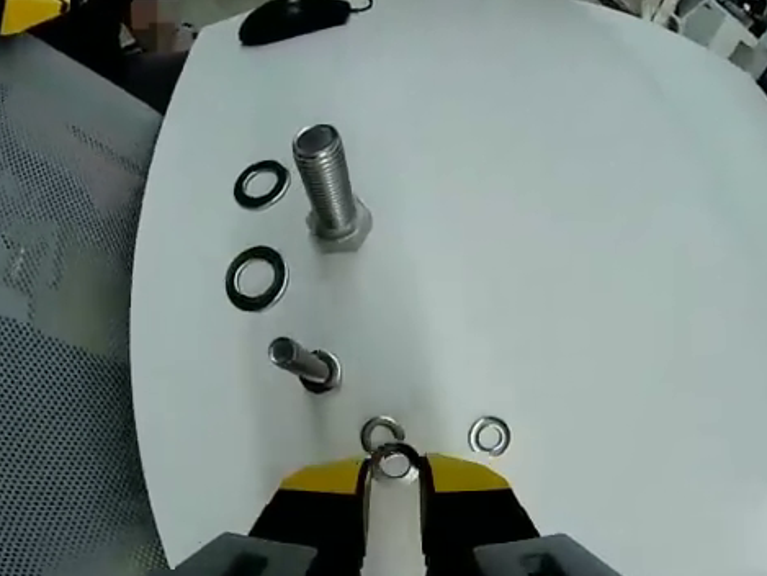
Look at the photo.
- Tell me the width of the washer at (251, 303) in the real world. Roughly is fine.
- ~0.04m
